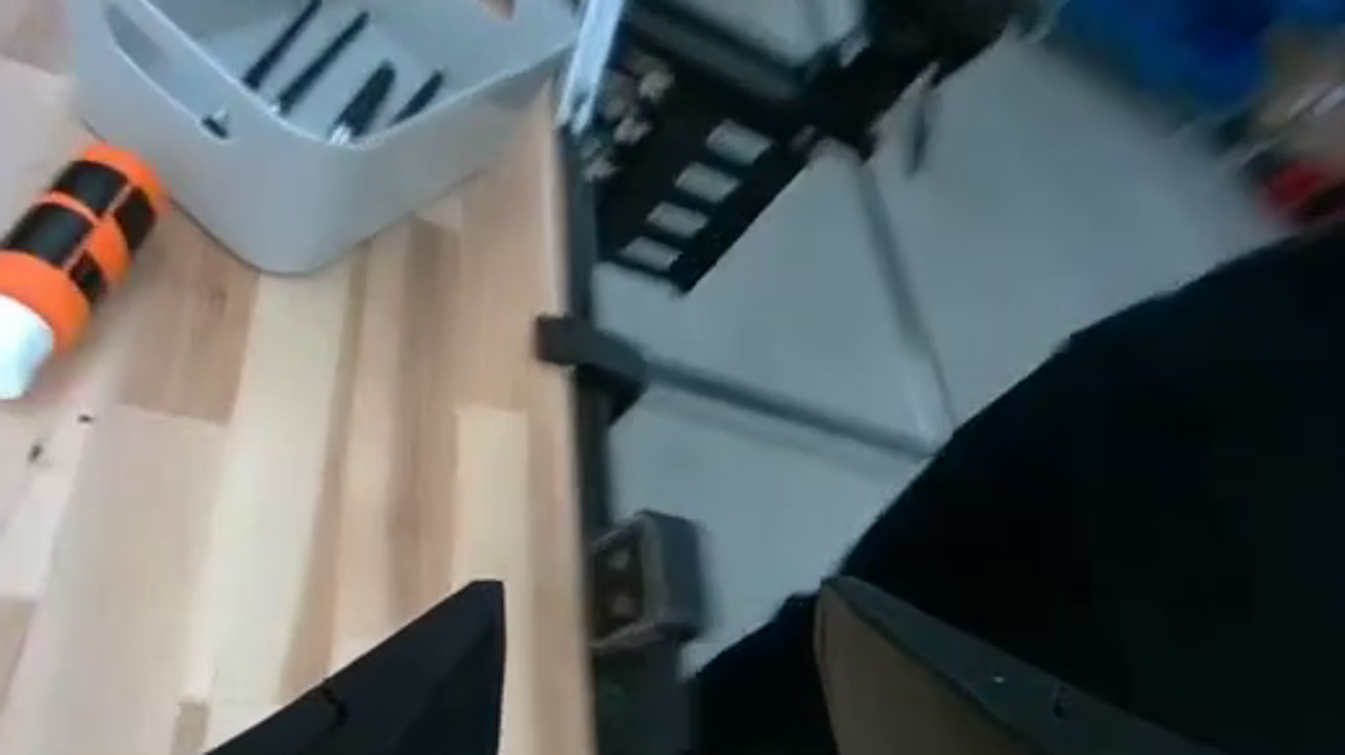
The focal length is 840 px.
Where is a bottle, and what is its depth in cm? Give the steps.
Location: (58, 260)
Opposite edges: (6, 238), (92, 306)
Span in pixels = √((92 - 6)² + (306 - 238)²) = 110 px
Physical span ≈ 3.4 cm
Distance from the camera = focal length · physical span / span in pixels = 840 · 3.4 / 110 = 26.0 cm
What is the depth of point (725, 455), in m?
1.76
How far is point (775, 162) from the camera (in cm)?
65.2
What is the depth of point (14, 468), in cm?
27.0
